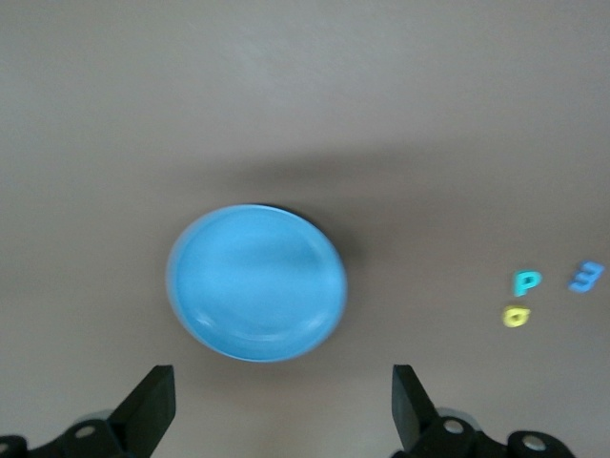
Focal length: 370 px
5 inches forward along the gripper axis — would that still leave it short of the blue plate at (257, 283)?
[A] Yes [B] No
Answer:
[A] Yes
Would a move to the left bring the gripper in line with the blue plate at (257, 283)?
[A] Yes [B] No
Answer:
[A] Yes
